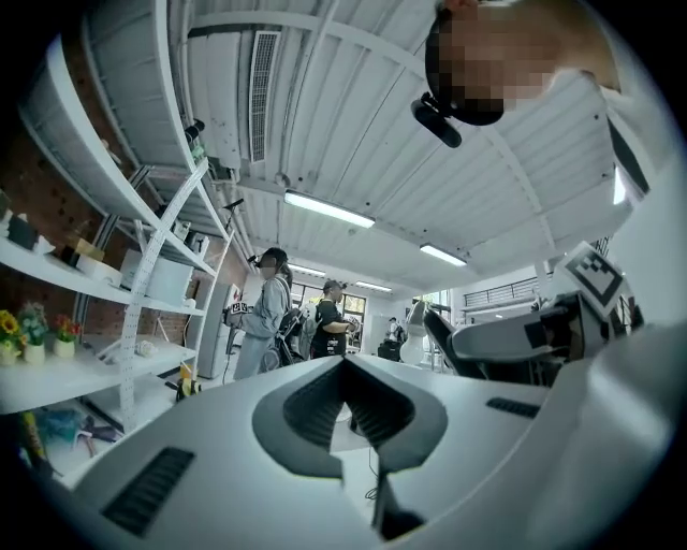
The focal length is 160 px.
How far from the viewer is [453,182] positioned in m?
1.68

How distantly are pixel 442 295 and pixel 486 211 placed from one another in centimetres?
361.6

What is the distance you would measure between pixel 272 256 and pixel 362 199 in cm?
176.0

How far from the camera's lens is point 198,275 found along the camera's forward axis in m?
2.02

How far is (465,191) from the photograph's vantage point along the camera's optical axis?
1.75 m

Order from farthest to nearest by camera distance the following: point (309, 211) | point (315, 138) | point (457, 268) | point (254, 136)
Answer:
point (457, 268), point (309, 211), point (315, 138), point (254, 136)

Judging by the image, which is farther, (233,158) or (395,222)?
(395,222)

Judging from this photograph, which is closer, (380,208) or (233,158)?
(233,158)

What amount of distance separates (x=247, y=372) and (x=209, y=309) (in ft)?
6.40

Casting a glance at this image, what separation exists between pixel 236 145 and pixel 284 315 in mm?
1732

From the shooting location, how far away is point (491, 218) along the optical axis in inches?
80.25

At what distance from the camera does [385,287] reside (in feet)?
16.19

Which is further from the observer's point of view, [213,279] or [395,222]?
[395,222]

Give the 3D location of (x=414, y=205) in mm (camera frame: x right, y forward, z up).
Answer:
(1056, 2200, 1058)

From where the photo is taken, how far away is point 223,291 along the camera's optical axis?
7.038 feet

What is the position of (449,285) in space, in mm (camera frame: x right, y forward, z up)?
(3132, 4344, -262)

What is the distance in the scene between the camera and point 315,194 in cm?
226.7

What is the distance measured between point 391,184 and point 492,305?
3.67 meters

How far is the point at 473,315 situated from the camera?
3.59 m

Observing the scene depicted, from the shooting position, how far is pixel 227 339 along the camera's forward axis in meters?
2.31

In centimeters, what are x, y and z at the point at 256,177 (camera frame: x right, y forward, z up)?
(-127.6, 197.0, 143.1)

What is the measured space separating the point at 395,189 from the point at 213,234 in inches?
91.59

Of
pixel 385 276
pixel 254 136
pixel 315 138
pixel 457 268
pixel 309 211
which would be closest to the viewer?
pixel 254 136
